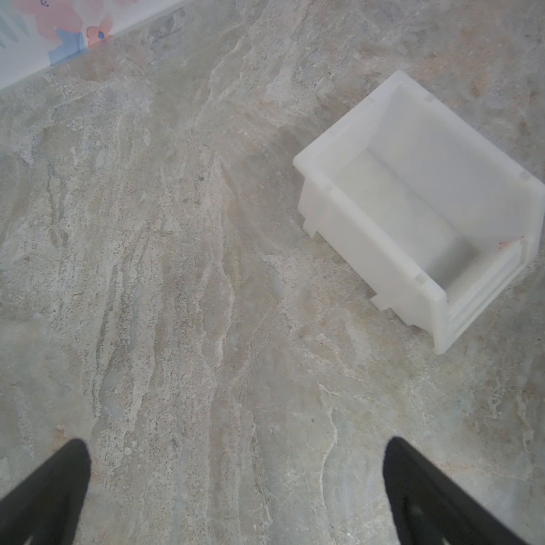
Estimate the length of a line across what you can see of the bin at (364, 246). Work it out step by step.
True size ≈ 18.3 cm
Edges: (336, 122), (504, 288)
Apparent size = sqrt((504 - 336)^2 + (288 - 122)^2) = 236 px
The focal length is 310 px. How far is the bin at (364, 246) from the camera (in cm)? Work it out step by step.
Depth = focal length * true size / apparent size = 310 * 18.3 / 236 = 24.0 cm
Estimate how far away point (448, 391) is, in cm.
25.3
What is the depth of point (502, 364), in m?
0.255
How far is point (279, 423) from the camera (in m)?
0.257
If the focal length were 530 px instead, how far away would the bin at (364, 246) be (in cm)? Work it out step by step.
Depth = focal length * true size / apparent size = 530 * 18.3 / 236 = 41.1 cm
